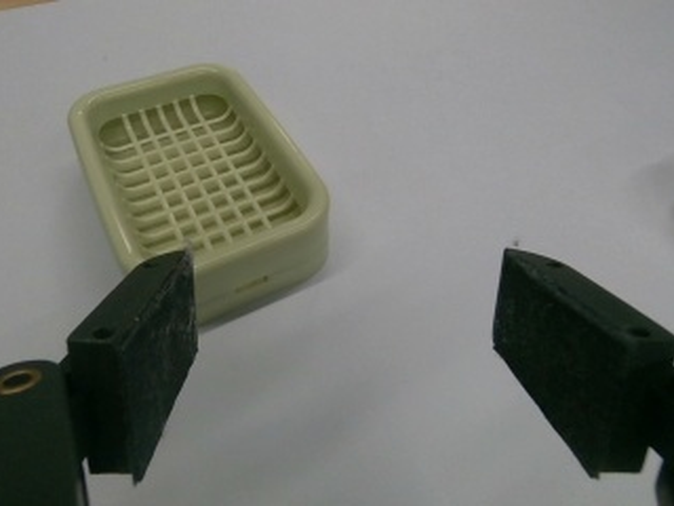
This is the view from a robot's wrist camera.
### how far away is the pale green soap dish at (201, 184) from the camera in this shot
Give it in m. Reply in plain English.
Its depth is about 0.199 meters.

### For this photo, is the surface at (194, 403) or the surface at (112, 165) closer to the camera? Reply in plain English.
It's the surface at (194, 403).

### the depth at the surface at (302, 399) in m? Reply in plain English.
Looks like 0.165 meters.

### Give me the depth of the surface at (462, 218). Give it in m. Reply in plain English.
Maybe 0.226 meters.

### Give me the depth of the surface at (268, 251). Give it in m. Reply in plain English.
Maybe 0.169 meters.

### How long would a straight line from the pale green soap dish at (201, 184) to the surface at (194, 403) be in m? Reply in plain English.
Somewhere around 0.093 meters.

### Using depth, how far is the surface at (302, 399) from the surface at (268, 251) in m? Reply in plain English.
0.055 meters

